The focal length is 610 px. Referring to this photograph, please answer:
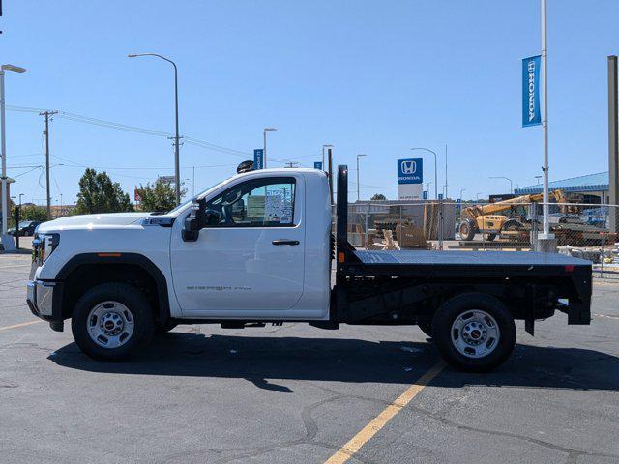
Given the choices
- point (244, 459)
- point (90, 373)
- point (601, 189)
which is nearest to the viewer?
point (244, 459)

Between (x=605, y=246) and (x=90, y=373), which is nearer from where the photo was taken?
(x=90, y=373)

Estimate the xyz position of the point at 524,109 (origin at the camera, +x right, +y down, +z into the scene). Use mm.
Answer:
(6834, -3885, 19469)

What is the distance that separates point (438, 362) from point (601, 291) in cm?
852

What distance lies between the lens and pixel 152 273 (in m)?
6.85

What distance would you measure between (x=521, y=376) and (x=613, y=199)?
2448 cm

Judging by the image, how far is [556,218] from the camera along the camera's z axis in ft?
78.6

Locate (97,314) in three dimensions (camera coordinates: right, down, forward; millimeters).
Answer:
(-2421, 943, 6992)

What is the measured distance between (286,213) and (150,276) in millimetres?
1804

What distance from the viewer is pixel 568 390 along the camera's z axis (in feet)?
20.2

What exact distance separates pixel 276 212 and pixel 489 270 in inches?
96.5

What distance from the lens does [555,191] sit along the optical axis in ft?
89.6

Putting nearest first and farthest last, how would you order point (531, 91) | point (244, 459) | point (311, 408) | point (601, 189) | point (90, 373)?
point (244, 459), point (311, 408), point (90, 373), point (531, 91), point (601, 189)

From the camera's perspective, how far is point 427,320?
7.14 meters

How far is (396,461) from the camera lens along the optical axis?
4.34 m

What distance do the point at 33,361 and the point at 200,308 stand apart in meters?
2.08

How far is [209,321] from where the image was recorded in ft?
23.1

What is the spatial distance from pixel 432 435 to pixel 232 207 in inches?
132

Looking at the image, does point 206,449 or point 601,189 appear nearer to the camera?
point 206,449

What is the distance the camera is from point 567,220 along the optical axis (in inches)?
955

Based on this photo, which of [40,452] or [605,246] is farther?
[605,246]

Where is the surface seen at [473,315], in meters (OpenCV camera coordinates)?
(1.81, 0.92, 6.78)

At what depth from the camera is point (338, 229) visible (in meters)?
6.84
